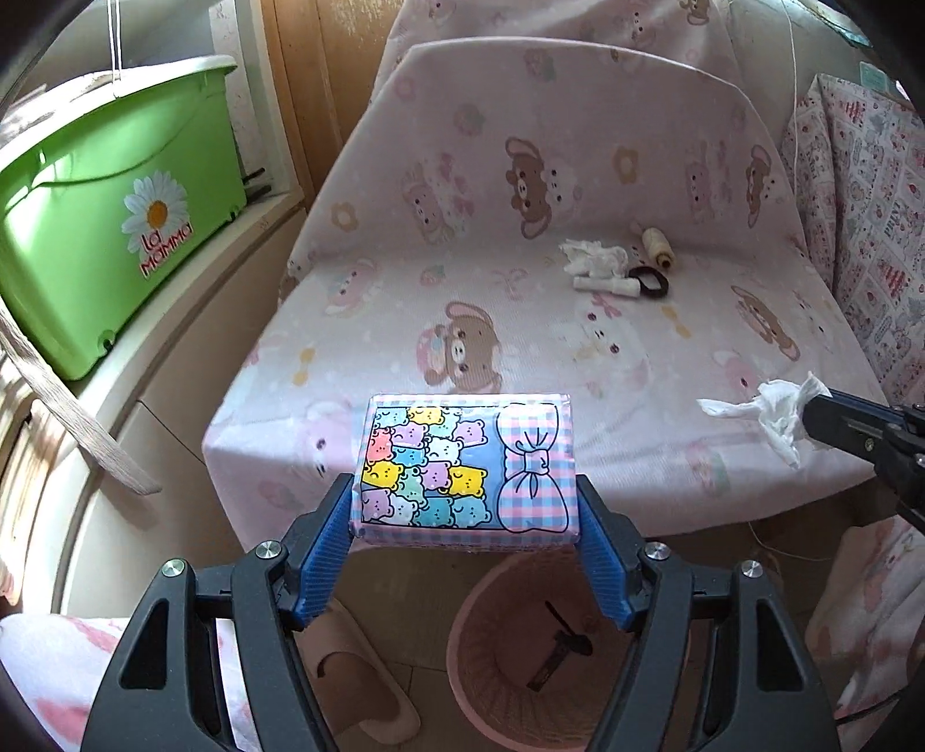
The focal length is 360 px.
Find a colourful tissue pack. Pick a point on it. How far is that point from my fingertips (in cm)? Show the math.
Where the fingertips would meet: at (459, 478), depth ≈ 13.1 cm
Colourful tissue pack: at (466, 466), depth ≈ 10.5 cm
Ahead = object depth - fingertip depth = 10.5 - 13.1 = -2.6 cm
Right of the fingertips ≈ 0.2 cm
Down from the fingertips ≈ -1.1 cm
Distance = √(ahead² + right² + down²) = √((-2.6)² + 0.2² + (-1.1)²) = 2.8 cm
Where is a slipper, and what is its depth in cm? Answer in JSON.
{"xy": [353, 677], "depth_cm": 32.8}
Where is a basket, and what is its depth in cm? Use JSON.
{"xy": [532, 654], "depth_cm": 39.3}
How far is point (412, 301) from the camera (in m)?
0.26
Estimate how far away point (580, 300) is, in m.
0.24
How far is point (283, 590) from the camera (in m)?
0.06
